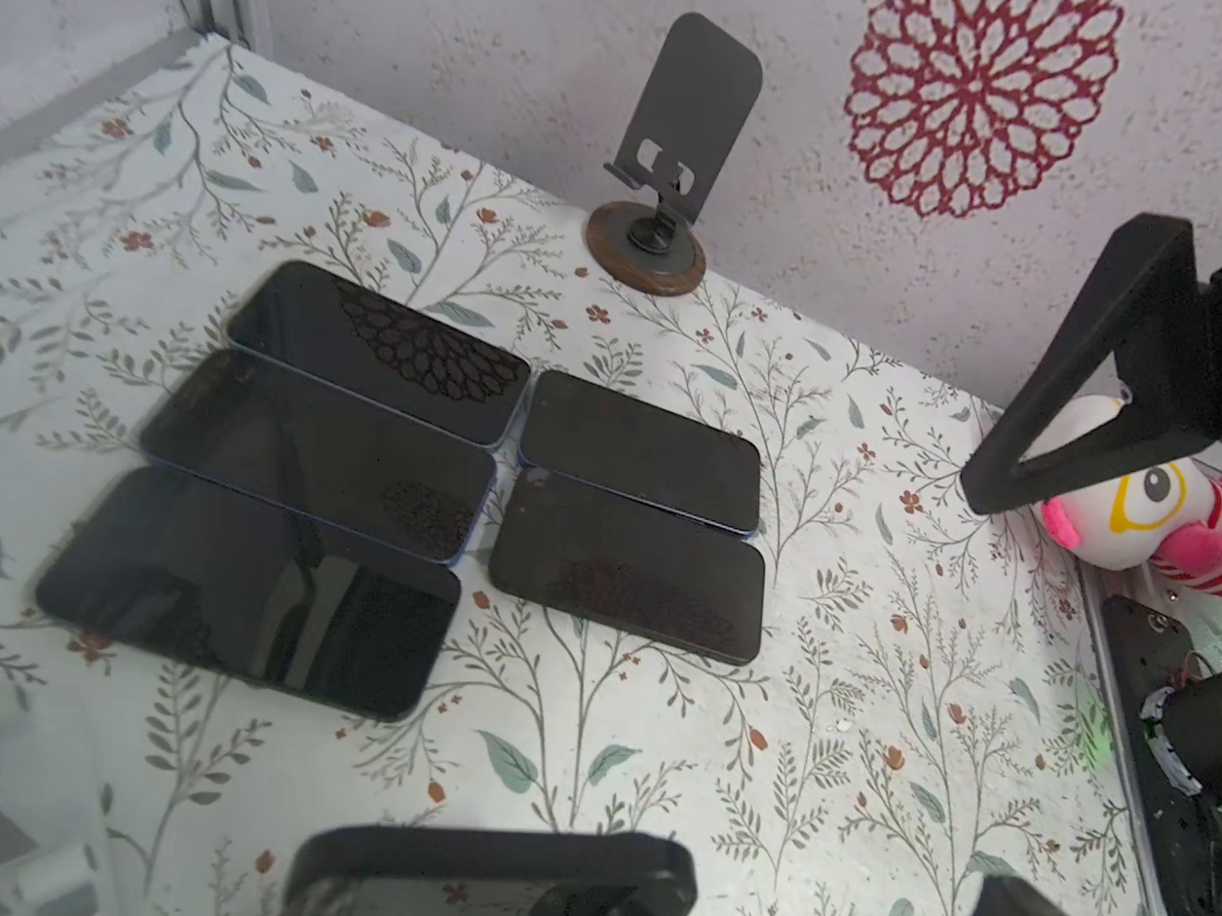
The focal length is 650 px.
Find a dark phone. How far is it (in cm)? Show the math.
Position in the image: (594, 437)
Endpoints: (527, 412), (758, 488)
Span in the image = √((758 - 527)² + (488 - 412)²) = 243 px
Actual span ≈ 14.3 cm
Depth = focal length × actual span / span in the image = 650 × 14.3 / 243 = 38.3 cm
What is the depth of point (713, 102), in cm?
41.0
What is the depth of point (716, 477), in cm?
39.9
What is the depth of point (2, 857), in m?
0.178
